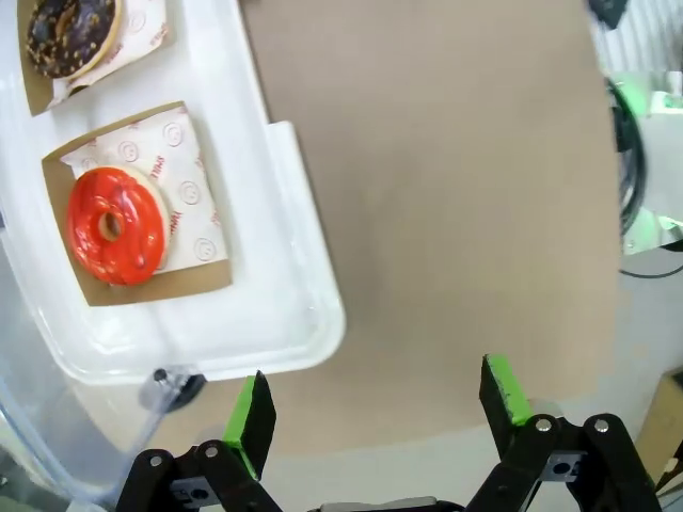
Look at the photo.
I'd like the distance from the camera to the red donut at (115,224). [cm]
25.4 centimeters
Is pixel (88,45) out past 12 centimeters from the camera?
yes
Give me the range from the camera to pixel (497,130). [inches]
10.1 inches
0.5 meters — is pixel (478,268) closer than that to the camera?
yes
